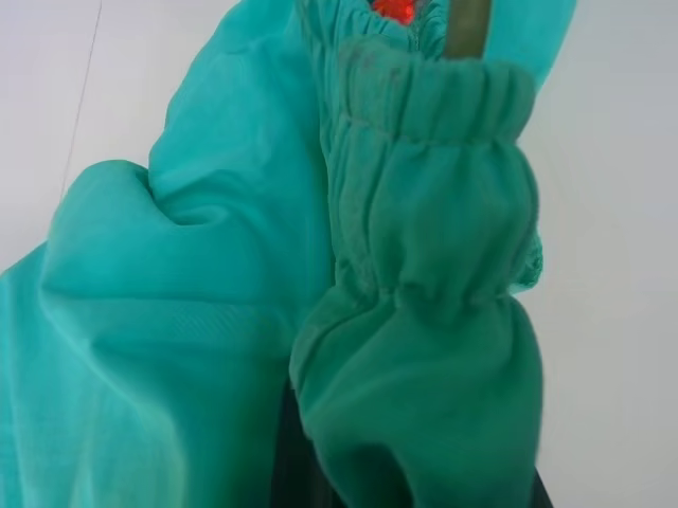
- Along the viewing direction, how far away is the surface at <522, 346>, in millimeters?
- Looks like 67 millimeters.
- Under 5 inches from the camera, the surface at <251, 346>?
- yes
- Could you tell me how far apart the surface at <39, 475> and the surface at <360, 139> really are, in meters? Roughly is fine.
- Around 0.11 meters, point to point.
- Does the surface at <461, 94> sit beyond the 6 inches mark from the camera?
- no
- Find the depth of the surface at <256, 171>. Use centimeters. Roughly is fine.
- Close to 11 centimeters.
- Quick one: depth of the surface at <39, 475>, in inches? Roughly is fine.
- Close to 4 inches.
